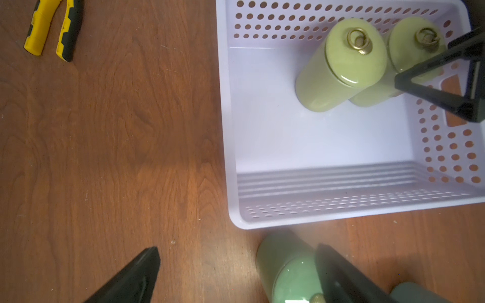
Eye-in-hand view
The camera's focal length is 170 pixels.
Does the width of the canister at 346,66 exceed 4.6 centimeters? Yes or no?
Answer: Yes
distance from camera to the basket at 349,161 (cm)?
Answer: 28
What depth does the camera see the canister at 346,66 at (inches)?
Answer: 8
